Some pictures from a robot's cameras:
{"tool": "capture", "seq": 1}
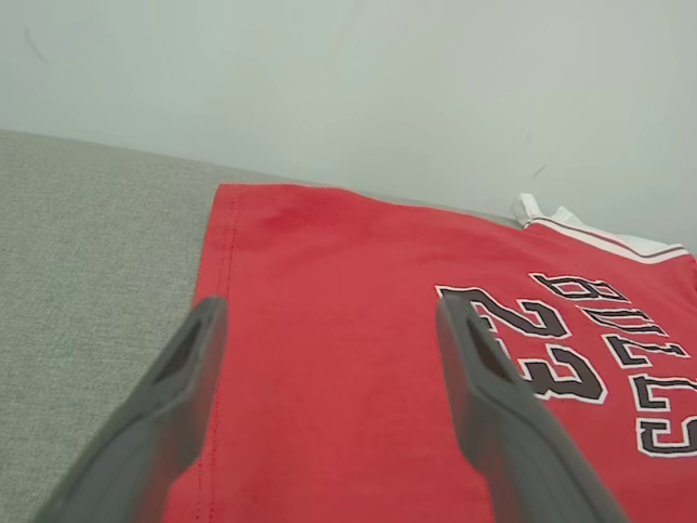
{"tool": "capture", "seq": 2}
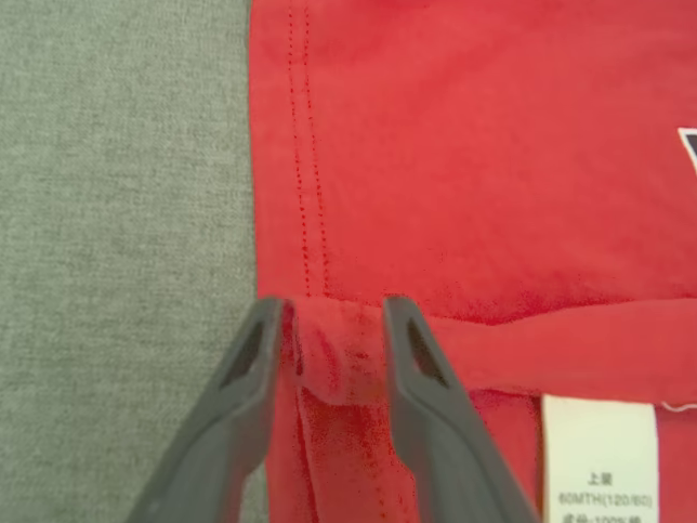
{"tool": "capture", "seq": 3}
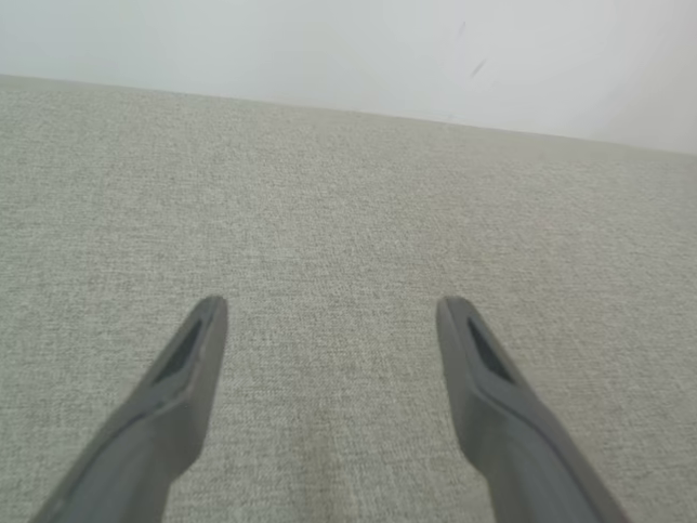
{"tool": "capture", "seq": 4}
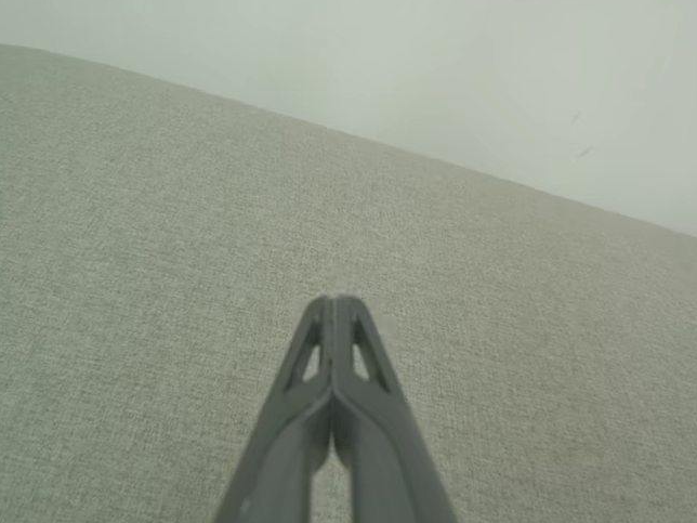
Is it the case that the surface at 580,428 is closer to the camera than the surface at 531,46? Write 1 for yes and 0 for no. 1
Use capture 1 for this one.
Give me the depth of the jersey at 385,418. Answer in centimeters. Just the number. 22.6
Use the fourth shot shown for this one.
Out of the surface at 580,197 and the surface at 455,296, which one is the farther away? surface at 580,197
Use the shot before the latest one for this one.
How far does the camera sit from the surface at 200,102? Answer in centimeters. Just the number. 32.1
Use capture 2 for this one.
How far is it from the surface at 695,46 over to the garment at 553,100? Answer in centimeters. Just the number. 7.4
